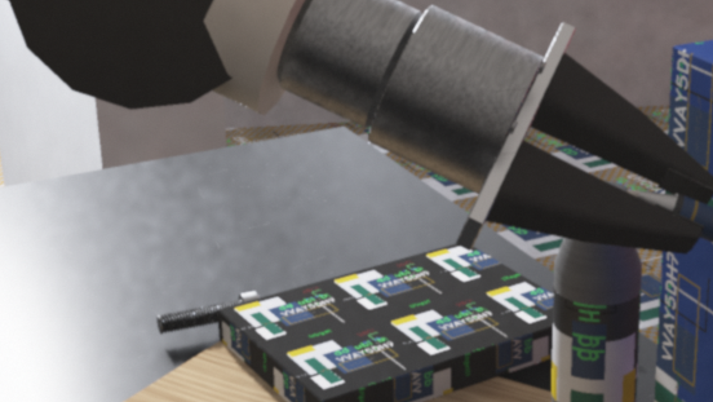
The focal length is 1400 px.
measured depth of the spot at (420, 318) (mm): 814
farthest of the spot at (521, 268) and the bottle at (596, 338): spot at (521, 268)
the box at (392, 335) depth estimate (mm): 796
